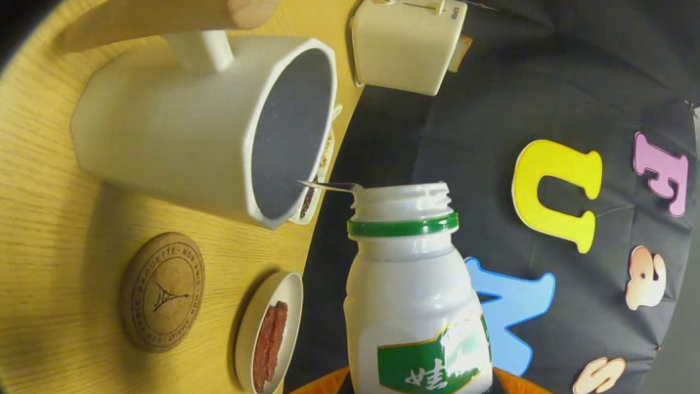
For the surface at (324,264) and the surface at (400,356), whose distance to the camera is larger?
Measured from the camera, the farther of the surface at (324,264) and the surface at (400,356) is the surface at (324,264).
Checking: how far is the surface at (649,53) from the surface at (622,80)?
The Euclidean distance from the surface at (649,53) to the surface at (622,80) measures 0.161 m.
How far does the surface at (622,80) lie from the point of view of this shot?
In camera coordinates, the surface at (622,80) has a depth of 0.659 m.
